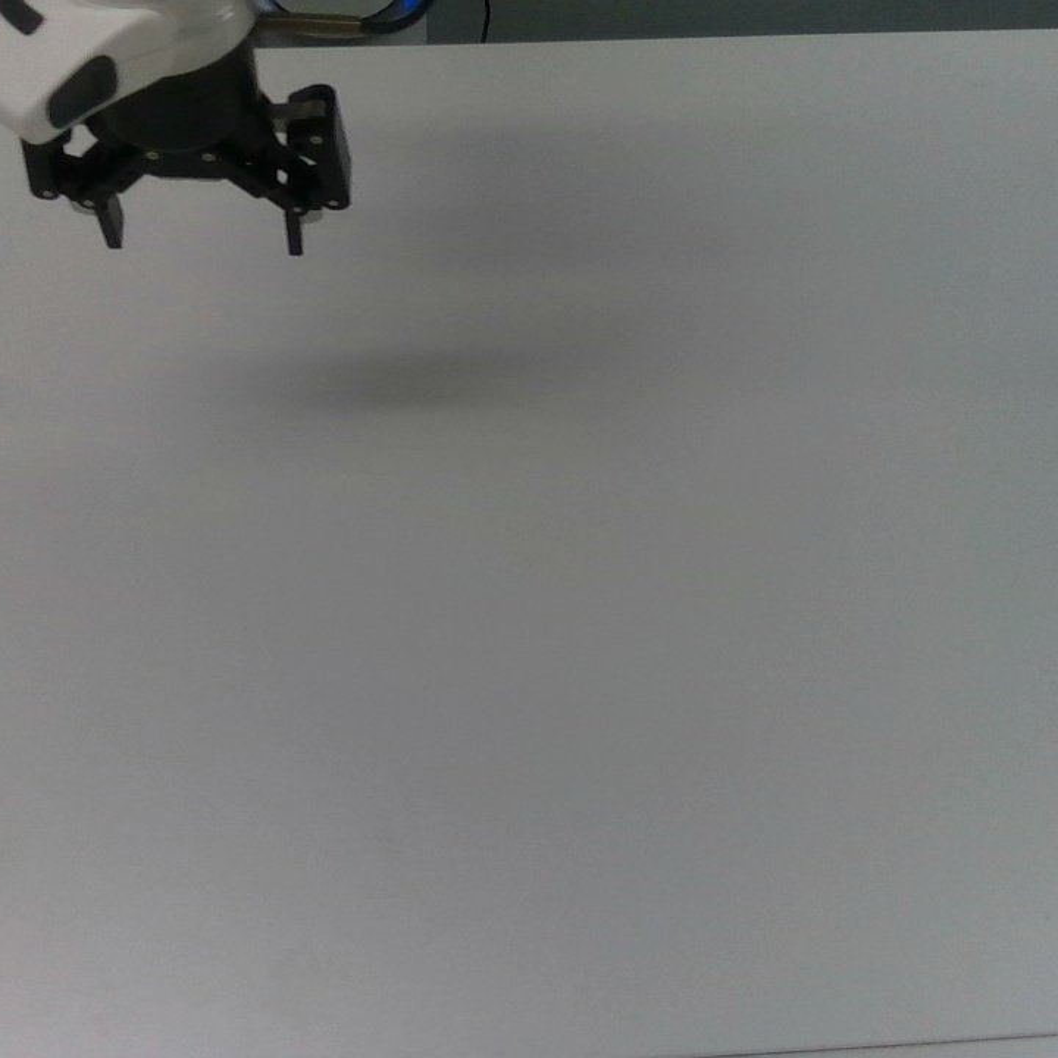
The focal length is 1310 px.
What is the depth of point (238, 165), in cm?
60.2
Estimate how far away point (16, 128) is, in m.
0.480
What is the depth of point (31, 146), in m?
0.597
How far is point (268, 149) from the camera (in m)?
0.625
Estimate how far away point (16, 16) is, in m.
0.477
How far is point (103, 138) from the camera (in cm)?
59.4
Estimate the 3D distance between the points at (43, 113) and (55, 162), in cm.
13.3
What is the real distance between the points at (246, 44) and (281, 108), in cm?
5.3
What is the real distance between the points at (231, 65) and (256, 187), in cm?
8.8
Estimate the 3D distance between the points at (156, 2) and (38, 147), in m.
0.150
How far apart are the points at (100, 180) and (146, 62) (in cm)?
13.2
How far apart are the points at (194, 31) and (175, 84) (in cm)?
3.4
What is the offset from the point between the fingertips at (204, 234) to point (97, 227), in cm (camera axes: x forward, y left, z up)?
-1.7, 5.1, 0.0
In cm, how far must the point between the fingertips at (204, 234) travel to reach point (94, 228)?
5.6
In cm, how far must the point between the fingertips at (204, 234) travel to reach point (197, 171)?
7.0
